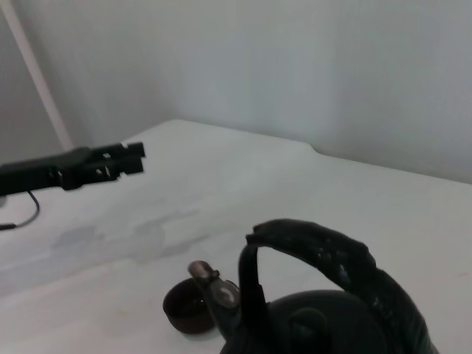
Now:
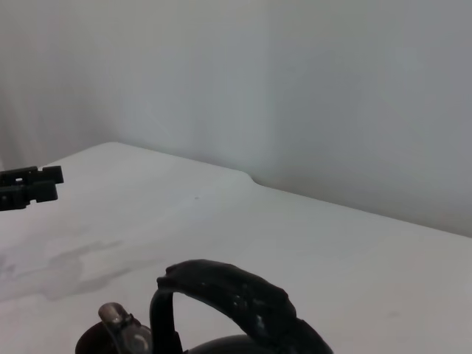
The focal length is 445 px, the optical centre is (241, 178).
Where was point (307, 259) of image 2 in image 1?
[375, 223]
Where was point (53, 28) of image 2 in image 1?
[116, 12]
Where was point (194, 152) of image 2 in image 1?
[255, 125]
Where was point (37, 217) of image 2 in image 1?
[117, 191]
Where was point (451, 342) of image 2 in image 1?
out of view
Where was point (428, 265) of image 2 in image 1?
out of view
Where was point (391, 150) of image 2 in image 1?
[457, 114]
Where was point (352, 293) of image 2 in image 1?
[421, 254]
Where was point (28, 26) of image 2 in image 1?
[91, 11]
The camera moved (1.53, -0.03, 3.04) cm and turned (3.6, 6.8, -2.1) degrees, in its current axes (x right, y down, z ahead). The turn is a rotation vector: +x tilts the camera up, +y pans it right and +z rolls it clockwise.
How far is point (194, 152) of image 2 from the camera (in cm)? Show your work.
Same point in image 1: (255, 125)
Lens distortion: small
Without the rotation = (255, 125) rotated by (-3.6, -6.8, 2.1) degrees = (204, 153)
Shift in x = 204 − 194 = 10 px
Pixels from centre = 204 − 241 = -37 px
Depth = (focal length × move right − pixels from centre × move ahead) / shift = (445 × 1.53 − (-37) × 3.04) / 10 = (680.85 − (-112.48)) / 10 = 793.33 / 10 = 79.3 cm
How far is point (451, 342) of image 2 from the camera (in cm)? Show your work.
Same point in image 1: out of view, so can't triangulate
Estimated depth ≈ 33.7 cm
